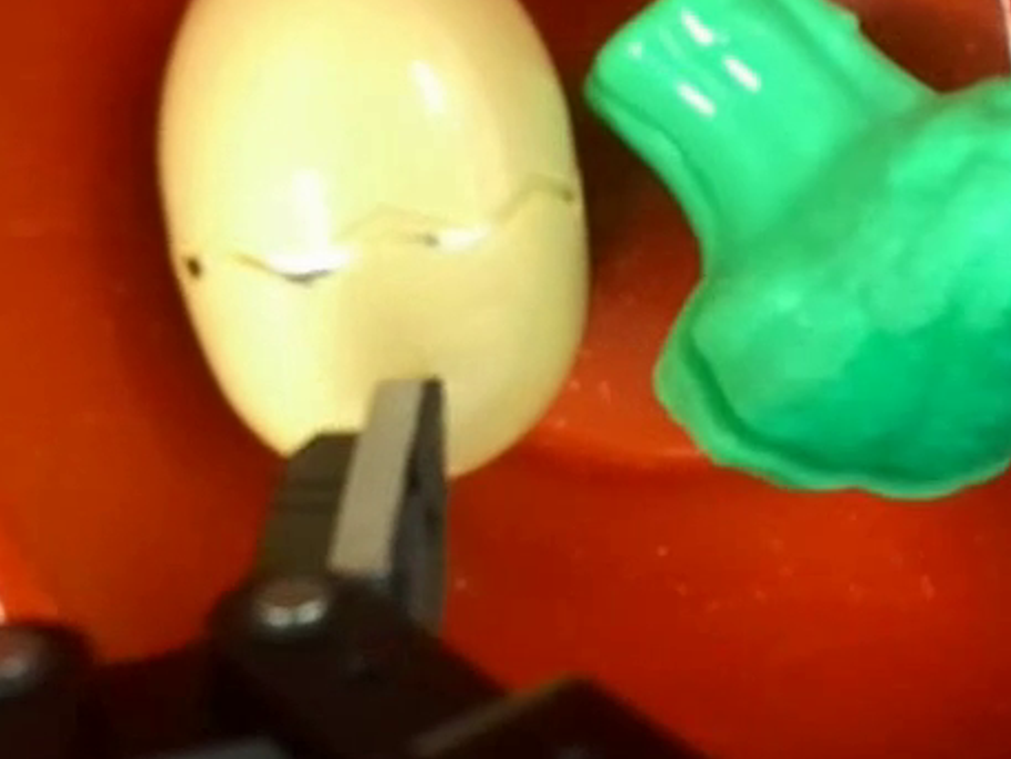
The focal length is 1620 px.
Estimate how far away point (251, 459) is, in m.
0.189
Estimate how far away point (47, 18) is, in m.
0.163
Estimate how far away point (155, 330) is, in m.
0.183
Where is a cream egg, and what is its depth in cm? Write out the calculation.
Position in the image: (372, 202)
Edge pixels: (164, 214), (573, 155)
Apparent size = sqrt((573 - 164)^2 + (214 - 155)^2) = 413 px
Physical size: about 4.3 cm
Depth = focal length * physical size / apparent size = 1620 * 4.3 / 413 = 16.9 cm
